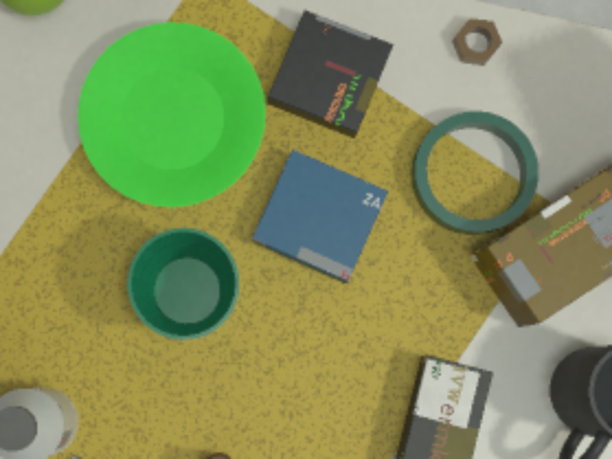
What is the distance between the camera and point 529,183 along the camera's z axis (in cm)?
100.1

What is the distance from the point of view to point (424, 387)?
96.5 cm

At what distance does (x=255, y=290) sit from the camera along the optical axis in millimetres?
1004

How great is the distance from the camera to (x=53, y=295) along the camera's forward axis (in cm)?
99.4

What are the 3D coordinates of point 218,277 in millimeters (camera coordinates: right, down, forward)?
(-69, 38, 994)

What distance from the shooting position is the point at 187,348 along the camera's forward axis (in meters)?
0.995

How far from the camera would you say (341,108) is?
99.7 cm

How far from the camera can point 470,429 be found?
96.3 cm

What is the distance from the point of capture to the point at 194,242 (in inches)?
37.51
